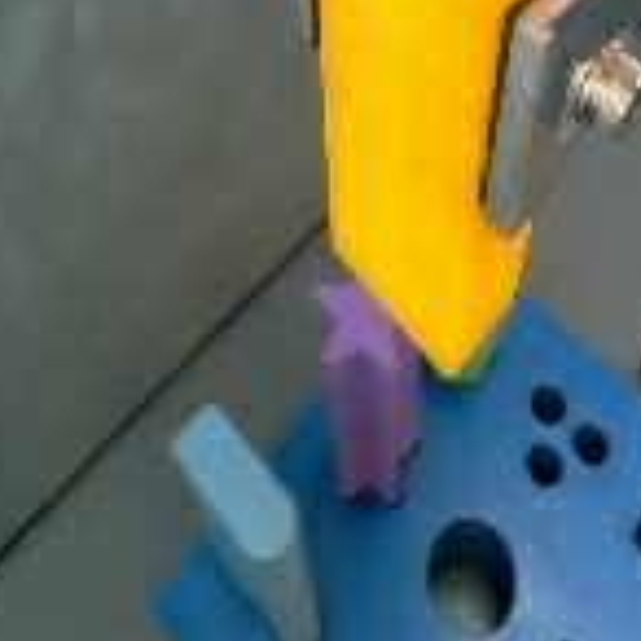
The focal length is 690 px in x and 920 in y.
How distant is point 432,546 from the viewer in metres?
0.34

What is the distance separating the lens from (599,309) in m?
0.44

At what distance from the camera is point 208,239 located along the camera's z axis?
44.8 cm

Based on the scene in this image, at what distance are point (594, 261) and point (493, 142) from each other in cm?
36.5

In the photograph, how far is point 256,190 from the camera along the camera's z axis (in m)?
0.46

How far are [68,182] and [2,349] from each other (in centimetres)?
7.8

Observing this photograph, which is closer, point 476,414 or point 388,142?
point 388,142

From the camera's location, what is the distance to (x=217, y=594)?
0.34 meters

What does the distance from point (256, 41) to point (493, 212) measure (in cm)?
34.7

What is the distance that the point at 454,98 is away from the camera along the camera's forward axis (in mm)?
128

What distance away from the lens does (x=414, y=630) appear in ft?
1.06

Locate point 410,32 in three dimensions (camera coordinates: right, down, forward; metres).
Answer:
(0.017, -0.042, 0.129)

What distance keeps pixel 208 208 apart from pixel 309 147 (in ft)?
0.26

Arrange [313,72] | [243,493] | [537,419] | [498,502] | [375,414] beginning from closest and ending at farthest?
[243,493]
[375,414]
[498,502]
[537,419]
[313,72]

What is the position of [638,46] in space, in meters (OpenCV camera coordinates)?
(0.268, -0.173, 0.545)

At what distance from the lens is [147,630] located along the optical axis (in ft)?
1.27

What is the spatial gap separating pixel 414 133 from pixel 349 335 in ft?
0.44

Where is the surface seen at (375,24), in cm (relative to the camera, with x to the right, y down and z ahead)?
(1.1, -4.6, 13.7)

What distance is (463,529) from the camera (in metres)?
0.35

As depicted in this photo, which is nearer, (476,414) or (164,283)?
(476,414)

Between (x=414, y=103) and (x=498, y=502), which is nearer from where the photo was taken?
(x=414, y=103)

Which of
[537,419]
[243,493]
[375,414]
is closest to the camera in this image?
[243,493]

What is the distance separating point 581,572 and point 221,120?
0.29 meters
